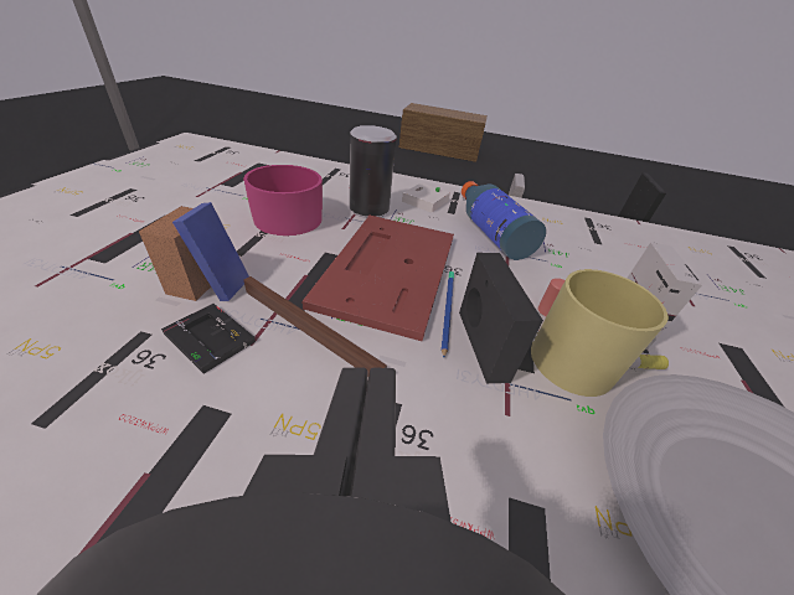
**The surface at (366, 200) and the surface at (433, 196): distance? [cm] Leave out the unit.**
13.5

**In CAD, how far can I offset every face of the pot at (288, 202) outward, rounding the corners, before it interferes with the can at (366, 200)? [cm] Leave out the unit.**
4.6

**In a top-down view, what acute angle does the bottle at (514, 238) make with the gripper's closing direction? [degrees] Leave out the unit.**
71

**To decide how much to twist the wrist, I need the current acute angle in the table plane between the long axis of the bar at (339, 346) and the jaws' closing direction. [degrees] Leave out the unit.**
36

